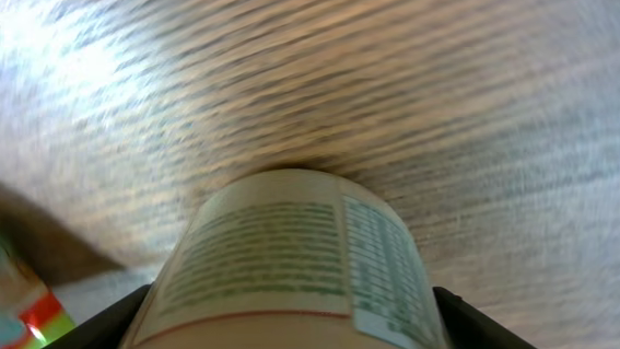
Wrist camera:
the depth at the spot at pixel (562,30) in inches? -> Roughly 3.0 inches
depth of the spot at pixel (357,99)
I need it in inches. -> Roughly 3.3 inches
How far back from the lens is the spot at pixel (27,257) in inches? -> Roughly 4.3 inches
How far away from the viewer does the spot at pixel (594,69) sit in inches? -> Roughly 3.2 inches
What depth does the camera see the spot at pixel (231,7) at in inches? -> Roughly 3.0 inches
